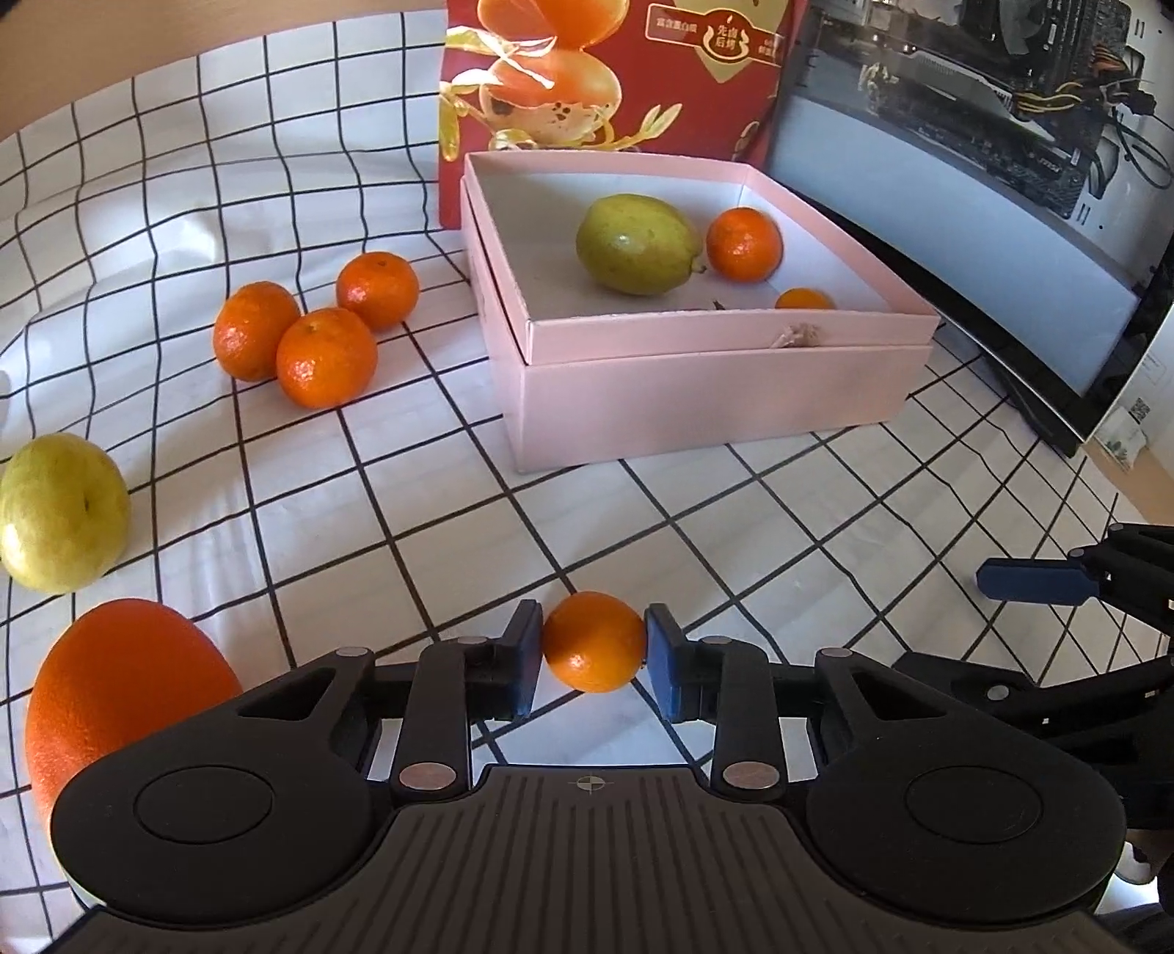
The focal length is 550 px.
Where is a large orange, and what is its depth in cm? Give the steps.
Position in the image: (593, 637)
Opposite edges: (564, 682), (623, 602)
Span in pixels = sqrt((623 - 564)^2 + (682 - 602)^2) = 99 px
Real span: about 2.6 cm
Depth = focal length * real span / span in pixels = 550 * 2.6 / 99 = 14.4 cm
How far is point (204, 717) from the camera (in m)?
0.06
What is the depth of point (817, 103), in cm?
33.9
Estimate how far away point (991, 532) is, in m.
0.22
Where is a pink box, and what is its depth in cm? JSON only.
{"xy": [596, 376], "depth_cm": 18.5}
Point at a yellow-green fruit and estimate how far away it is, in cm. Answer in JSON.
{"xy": [637, 246], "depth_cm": 27.0}
